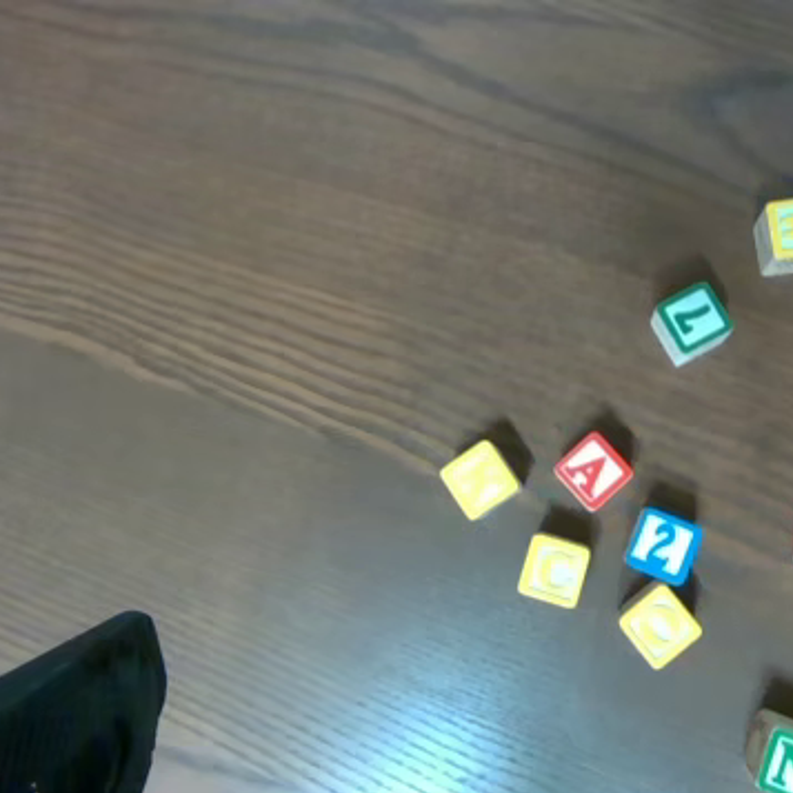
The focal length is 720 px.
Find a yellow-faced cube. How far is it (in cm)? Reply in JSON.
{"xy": [663, 631], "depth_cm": 34.7}
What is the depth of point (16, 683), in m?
0.07
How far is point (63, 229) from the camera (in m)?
0.45
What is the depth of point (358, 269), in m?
0.42
